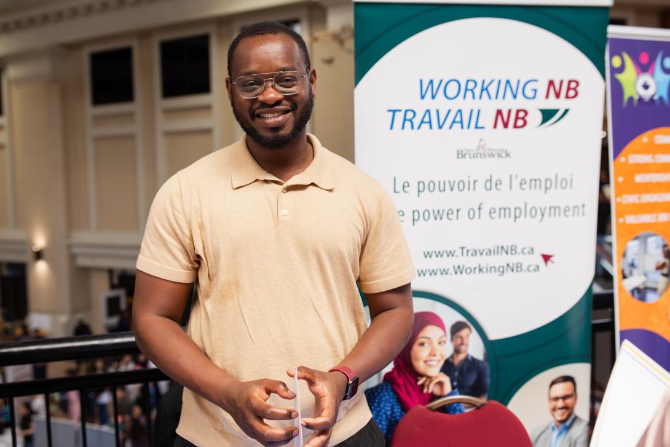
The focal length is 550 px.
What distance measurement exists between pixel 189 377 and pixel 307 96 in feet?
2.25

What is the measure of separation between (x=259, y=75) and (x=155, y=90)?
9509 millimetres

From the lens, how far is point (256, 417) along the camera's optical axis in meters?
1.02

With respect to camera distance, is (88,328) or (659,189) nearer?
(659,189)

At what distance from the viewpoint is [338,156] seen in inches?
57.1

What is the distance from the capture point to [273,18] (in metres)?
8.48

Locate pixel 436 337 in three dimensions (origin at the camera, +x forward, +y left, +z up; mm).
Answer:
(2018, -373, -419)

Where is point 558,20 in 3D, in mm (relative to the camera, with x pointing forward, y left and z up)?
(2008, -820, 744)

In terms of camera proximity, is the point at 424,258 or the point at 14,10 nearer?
the point at 424,258

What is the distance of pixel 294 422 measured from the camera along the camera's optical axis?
3.79 feet

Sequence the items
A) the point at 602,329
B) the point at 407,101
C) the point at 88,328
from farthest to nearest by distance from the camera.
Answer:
the point at 88,328 > the point at 602,329 > the point at 407,101

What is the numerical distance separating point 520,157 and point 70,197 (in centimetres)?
1112

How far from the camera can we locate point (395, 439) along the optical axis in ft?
5.23

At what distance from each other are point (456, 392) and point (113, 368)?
6.11 m

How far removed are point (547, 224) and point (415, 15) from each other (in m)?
0.90

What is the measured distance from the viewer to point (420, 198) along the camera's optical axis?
6.41 feet

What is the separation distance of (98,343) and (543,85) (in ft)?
5.94

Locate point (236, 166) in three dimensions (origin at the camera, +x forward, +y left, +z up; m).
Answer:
(1.30, 0.23, 0.14)

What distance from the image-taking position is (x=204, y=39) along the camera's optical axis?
9273 mm

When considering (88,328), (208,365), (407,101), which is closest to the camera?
(208,365)

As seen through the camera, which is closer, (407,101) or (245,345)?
(245,345)

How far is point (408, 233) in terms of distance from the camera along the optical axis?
6.44 feet

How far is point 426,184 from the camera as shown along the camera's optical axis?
6.42 ft
